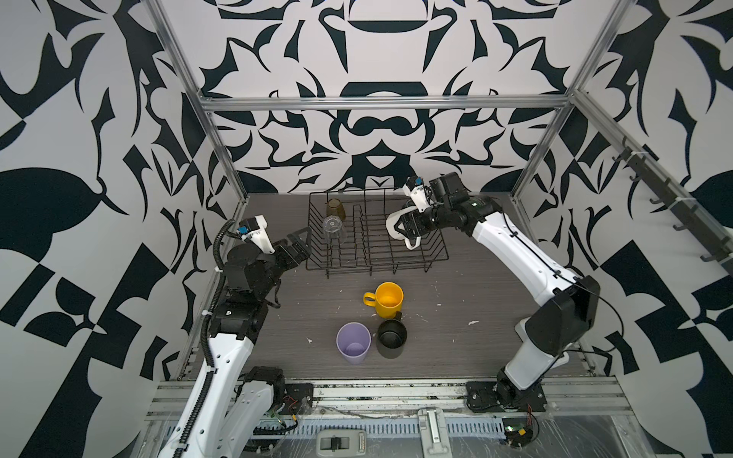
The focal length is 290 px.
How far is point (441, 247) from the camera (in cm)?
93.9
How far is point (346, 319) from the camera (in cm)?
89.9
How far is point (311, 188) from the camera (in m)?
1.26
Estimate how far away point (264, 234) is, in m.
0.64
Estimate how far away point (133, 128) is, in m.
0.70
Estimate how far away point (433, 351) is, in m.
0.84
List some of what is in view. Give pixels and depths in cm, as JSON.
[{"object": "clear glass cup", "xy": [333, 225], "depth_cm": 98.5}, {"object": "amber textured glass cup", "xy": [335, 208], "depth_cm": 105.8}, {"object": "black mug", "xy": [392, 334], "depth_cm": 85.4}, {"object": "lavender plastic cup", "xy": [354, 339], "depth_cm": 73.5}, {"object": "yellow mug", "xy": [387, 299], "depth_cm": 91.8}]
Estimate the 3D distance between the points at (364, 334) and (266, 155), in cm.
77.8
